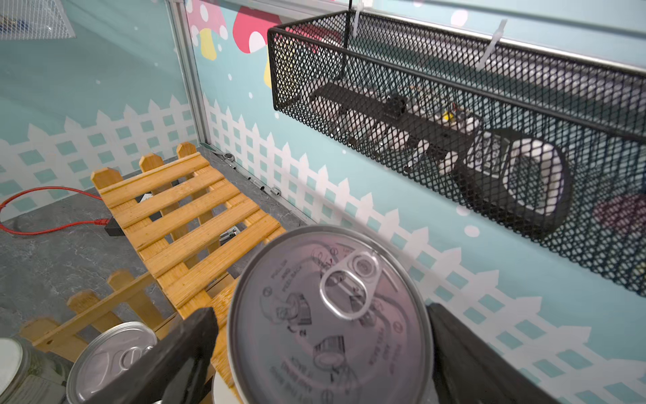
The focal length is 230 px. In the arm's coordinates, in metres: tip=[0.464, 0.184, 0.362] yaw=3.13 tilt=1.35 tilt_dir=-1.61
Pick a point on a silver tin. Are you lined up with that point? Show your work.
Silver tin: pixel (330, 340)
Spot straight below the gripper: (319, 324)
Gap right in the picture ≈ 0.002 m
Gap up in the picture ≈ -0.010 m
Picture right, in the arm's axes = (cos(yaw), sin(yaw)) = (cos(3.13), sin(3.13)) = (-1.000, 0.012)
Picture up, in the arm's axes = (-sin(yaw), cos(yaw)) = (-0.012, -1.000)
Move = gap right × picture right + gap up × picture up = 0.002 × (-1.000, 0.012) + (-0.010) × (-0.012, -1.000) = (-0.002, 0.010) m
Target = tip + move = (0.464, 0.184) + (-0.002, 0.010) = (0.462, 0.194) m
Length of the move = √((-0.002)² + 0.010²) = 0.010 m
Lined up (within 0.02 m)? 0.010 < 0.02, so yes
